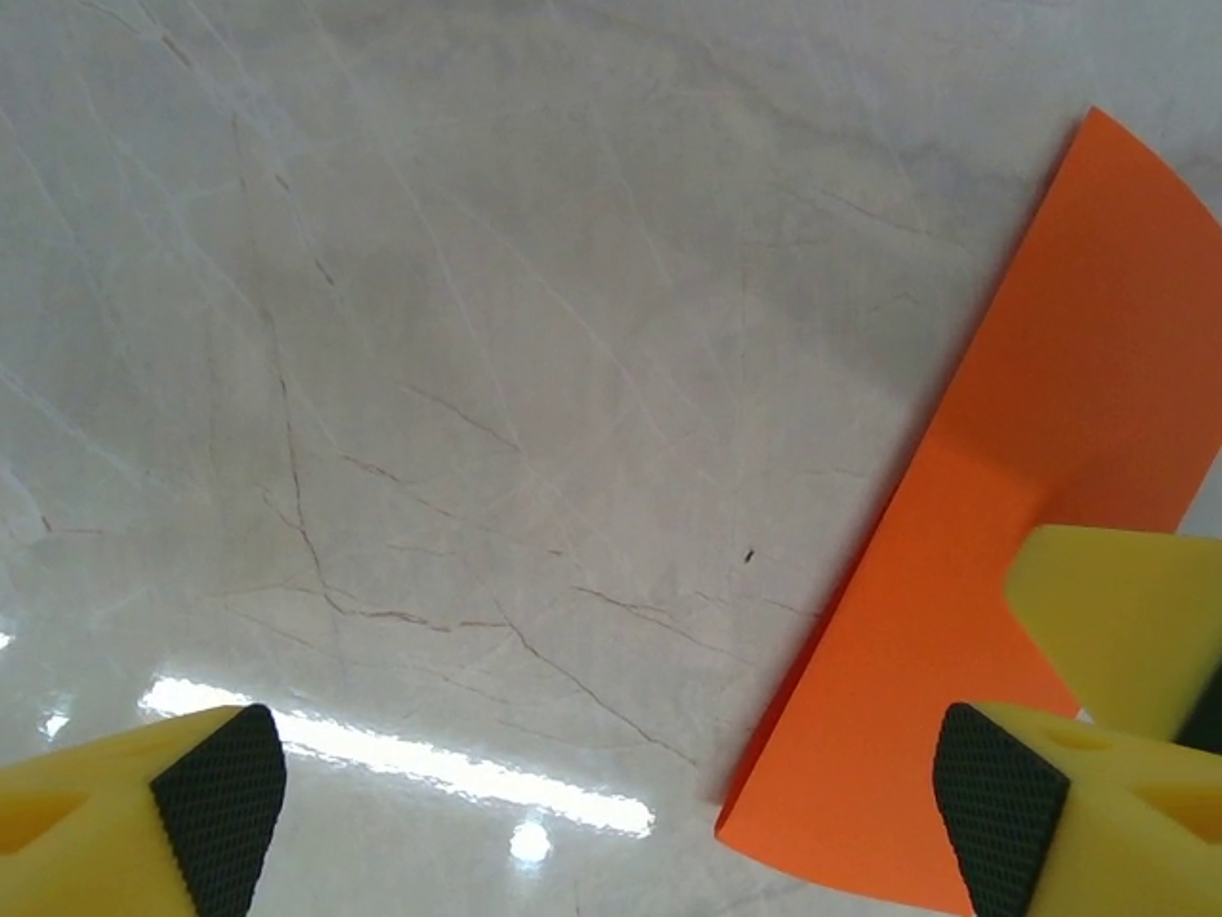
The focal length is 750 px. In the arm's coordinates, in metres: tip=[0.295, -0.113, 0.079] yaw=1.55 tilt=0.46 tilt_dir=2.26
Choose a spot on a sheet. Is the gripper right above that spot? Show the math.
Sheet: at (1030, 480)
Going straight down, the gripper lands at: (494, 590)
Offset right in the image ≈ 0.138 m
Offset up in the image ≈ 0.014 m
Image right, in the arm's axes = (cos(yaw), sin(yaw)) = (cos(1.55), sin(1.55)) = (0.021, 1.000)
Image up, in the arm's axes = (-sin(yaw), cos(yaw)) = (-1.000, 0.021)
Move = offset right × image right + offset up × image up = 0.138 × (0.021, 1.000) + 0.014 × (-1.000, 0.021) = (-0.011, 0.138) m
New position = tip + move = (0.295, -0.113) + (-0.011, 0.138) = (0.284, 0.025) m
Distance to move = √((-0.011)² + 0.138²) = 0.138 m
Lined up (within 0.02 m)? 0.138 ≥ 0.02, so no
